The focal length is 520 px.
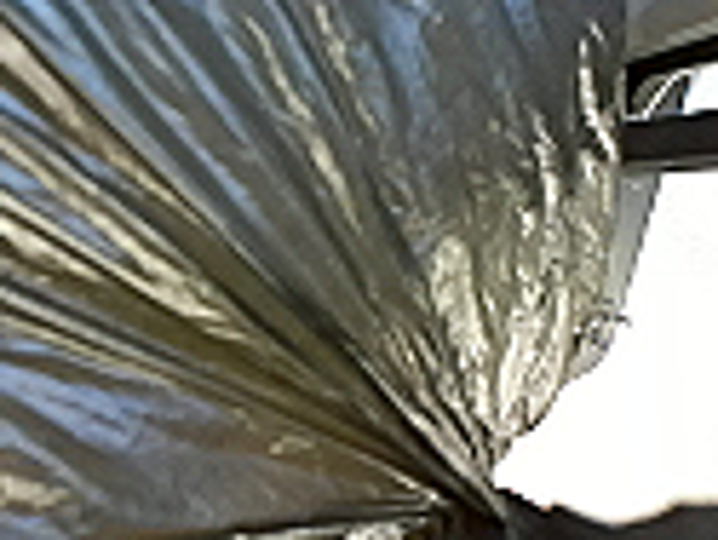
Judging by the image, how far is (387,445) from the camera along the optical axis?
0.423 ft

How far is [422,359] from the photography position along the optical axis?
134mm

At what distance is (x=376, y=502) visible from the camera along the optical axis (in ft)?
0.426

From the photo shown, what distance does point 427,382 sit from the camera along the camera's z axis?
134 millimetres

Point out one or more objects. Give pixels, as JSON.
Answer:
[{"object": "trash bag", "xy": [318, 215]}]

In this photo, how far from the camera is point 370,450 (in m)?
0.129

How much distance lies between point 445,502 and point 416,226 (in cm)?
6.9

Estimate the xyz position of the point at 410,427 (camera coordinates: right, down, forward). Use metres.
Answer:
(0.013, 0.040, 0.130)

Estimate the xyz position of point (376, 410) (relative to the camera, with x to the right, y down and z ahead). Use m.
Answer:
(0.004, 0.035, 0.129)

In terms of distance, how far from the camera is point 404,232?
13.4cm

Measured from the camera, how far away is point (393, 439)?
12.9cm

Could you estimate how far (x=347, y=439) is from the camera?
5.05 inches
